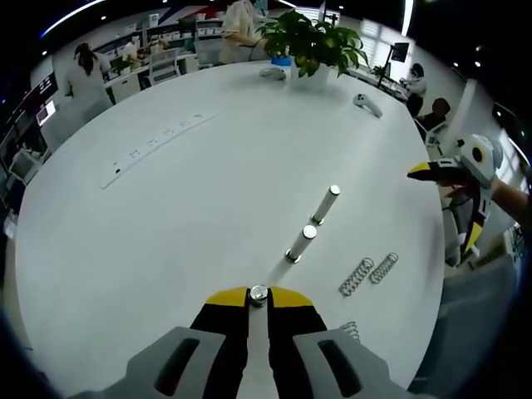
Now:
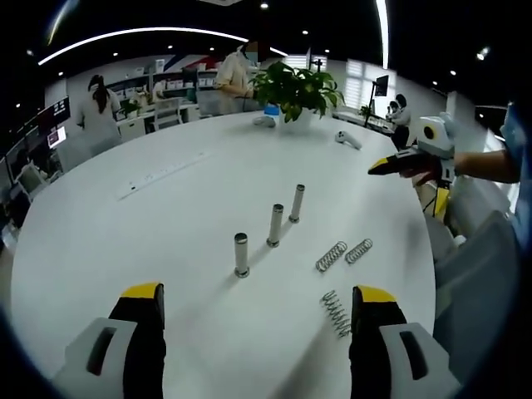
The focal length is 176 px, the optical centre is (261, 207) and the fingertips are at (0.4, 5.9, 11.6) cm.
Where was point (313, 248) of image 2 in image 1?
[338, 265]
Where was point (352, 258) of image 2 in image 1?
[376, 278]
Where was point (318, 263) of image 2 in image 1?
[344, 286]
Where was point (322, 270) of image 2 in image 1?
[346, 295]
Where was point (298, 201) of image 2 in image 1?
[326, 204]
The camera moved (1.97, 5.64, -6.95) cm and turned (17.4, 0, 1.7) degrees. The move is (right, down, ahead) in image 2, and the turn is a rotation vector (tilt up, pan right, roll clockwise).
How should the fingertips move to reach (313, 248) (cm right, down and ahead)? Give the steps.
Match in image 1: (338, 265)
Lens distortion: large, but it has little effect on this depth
With the camera's turn undone = (338, 265) rotated by (-17.4, 0, -1.7) degrees = (354, 330)
Parallax in y = 330 - 248 = 82 px
Pixels from centre = 330 - 207 = 123 px
Depth = (focal length * move down - pixels from centre * move ahead) / parallax = (176 * 5.64 - 123 * (-6.95)) / 82 = (992.64 - (-854.85)) / 82 = 1847.49 / 82 = 22.5 cm
Right of the camera ~ 7.1 cm
Down from the camera ~ 5.7 cm
From the fingertips = (right, down, depth) - fingertips = (7.1, 5.7, 22.5) - (0.4, 5.9, 11.6) = (6.7, -0.2, 10.9) cm
Between the fingers? no
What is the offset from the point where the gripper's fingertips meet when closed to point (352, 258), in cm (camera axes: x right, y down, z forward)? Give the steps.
Match in image 1: (376, 278)
Lens distortion: too large to triangulate
Estimated depth ~ 19.3 cm
Right of the camera ~ 11.4 cm
Down from the camera ~ 6.5 cm
From the fingertips = (right, down, depth) - fingertips = (11.4, 6.5, 19.3) - (0.4, 5.9, 11.6) = (11.0, 0.6, 7.7) cm
Between the fingers? no
